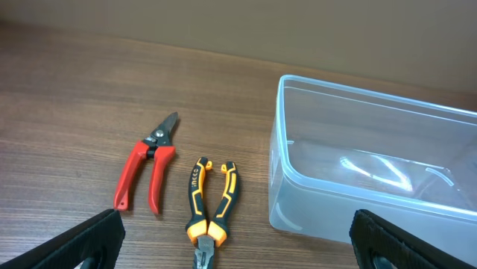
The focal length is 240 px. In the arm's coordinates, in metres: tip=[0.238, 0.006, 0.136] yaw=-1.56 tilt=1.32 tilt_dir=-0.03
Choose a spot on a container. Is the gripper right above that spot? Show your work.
Container: pixel (373, 150)
Spot straight below the gripper: below the picture
Gap right in the picture ≈ 0.237 m
Gap up in the picture ≈ 0.220 m
Picture right, in the arm's axes = (cos(yaw), sin(yaw)) = (cos(-1.56), sin(-1.56)) = (0.011, -1.000)
Picture up, in the arm's axes = (-sin(yaw), cos(yaw)) = (1.000, 0.011)
Move = gap right * picture right + gap up * picture up = 0.237 * (0.011, -1.000) + 0.220 * (1.000, 0.011) = (0.223, -0.235) m
Goal = tip + move = (0.238, 0.006) + (0.223, -0.235) = (0.461, -0.229) m
Length of the move = sqrt(0.223^2 + (-0.235)^2) = 0.324 m
Lined up (within 0.02 m)? 0.324 >= 0.02, so no
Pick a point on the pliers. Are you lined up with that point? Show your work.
Pliers: pixel (154, 148)
Spot straight below the gripper: below the picture
Gap right in the picture ≈ -0.084 m
Gap up in the picture ≈ 0.171 m
Picture right, in the arm's axes = (cos(yaw), sin(yaw)) = (cos(-1.56), sin(-1.56)) = (0.011, -1.000)
Picture up, in the arm's axes = (-sin(yaw), cos(yaw)) = (1.000, 0.011)
Move = gap right * picture right + gap up * picture up = -0.084 * (0.011, -1.000) + 0.171 * (1.000, 0.011) = (0.170, 0.086) m
Goal = tip + move = (0.238, 0.006) + (0.170, 0.086) = (0.408, 0.092) m
Length of the move = sqrt(0.170^2 + 0.086^2) = 0.191 m
Lined up (within 0.02 m)? 0.191 >= 0.02, so no
